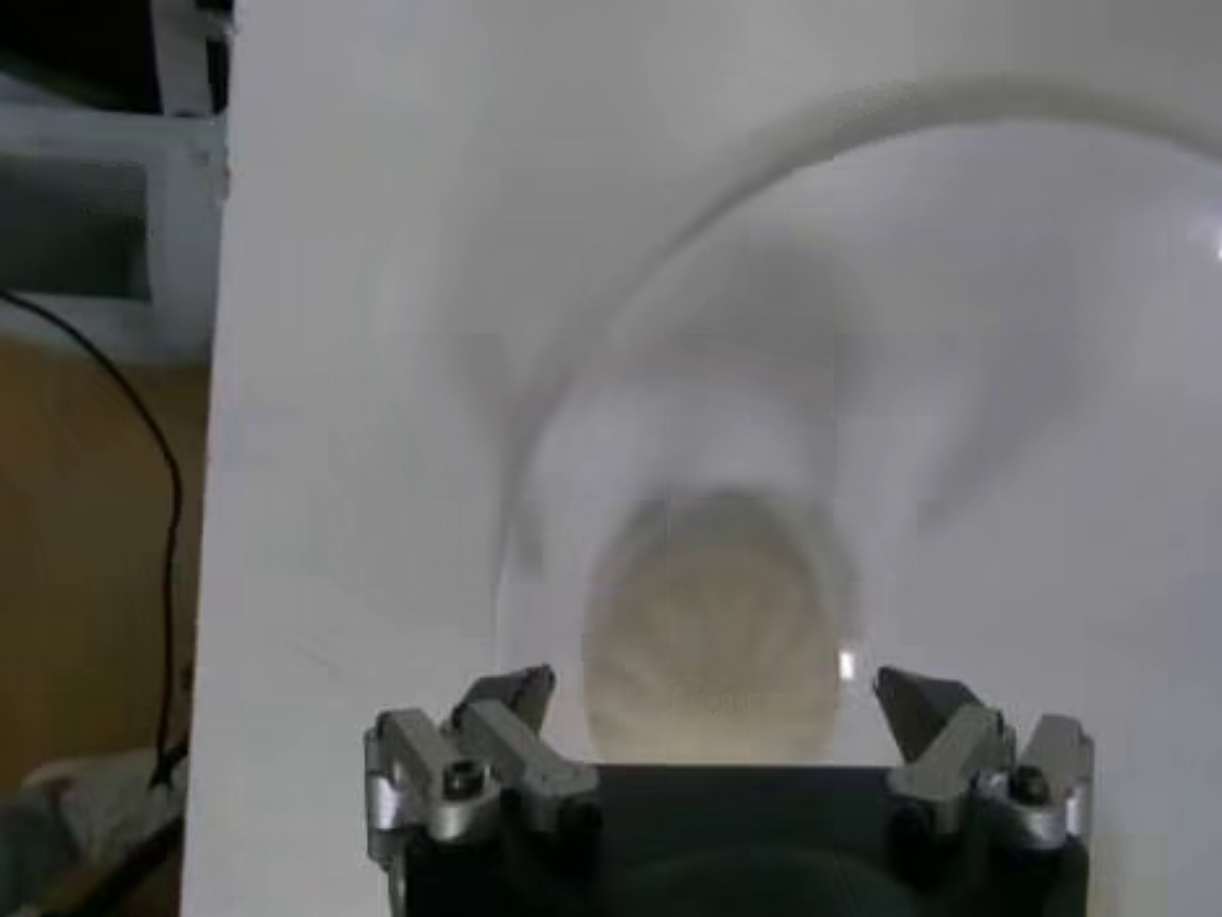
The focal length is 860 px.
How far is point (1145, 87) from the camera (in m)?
0.276
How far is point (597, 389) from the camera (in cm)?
26.6
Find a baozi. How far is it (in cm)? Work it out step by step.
Pixel: (715, 626)
Edges: (584, 630), (837, 630)
Size in the image = 837 - 584 = 253 px
Actual size ≈ 8.3 cm
Distance from the camera = focal length · actual size / size in the image = 860 · 8.3 / 253 = 28.2 cm
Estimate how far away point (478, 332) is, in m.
0.281
